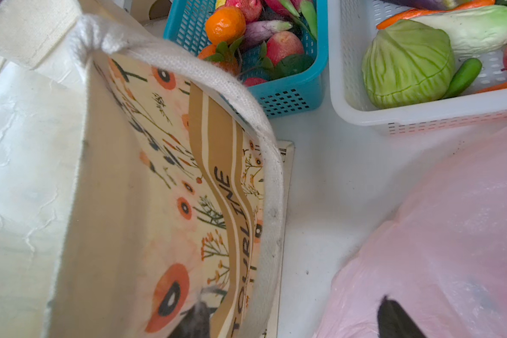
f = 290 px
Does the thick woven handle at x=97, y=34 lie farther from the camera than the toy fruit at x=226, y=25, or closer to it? Closer.
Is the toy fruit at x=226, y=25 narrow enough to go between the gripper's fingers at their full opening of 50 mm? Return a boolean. False
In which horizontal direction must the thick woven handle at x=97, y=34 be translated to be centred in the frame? Right.
